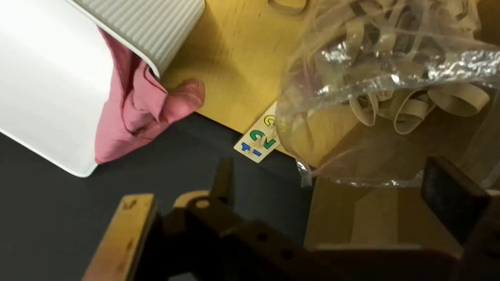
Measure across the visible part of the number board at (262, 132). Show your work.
Actual span ≈ 5.6 cm
Endpoints: (253, 124), (278, 146)
Span in pixels = √((278 - 253)² + (146 - 124)²) = 33 px
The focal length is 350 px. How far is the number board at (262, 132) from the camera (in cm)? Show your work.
Depth = focal length × actual span / span in pixels = 350 × 5.6 / 33 = 59.4 cm
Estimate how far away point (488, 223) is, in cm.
9.4
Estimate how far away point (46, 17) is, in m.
0.530
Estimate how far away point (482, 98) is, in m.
0.249
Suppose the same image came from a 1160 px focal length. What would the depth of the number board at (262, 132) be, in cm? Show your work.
Depth = focal length × actual span / span in pixels = 1160 × 5.6 / 33 = 196.8 cm
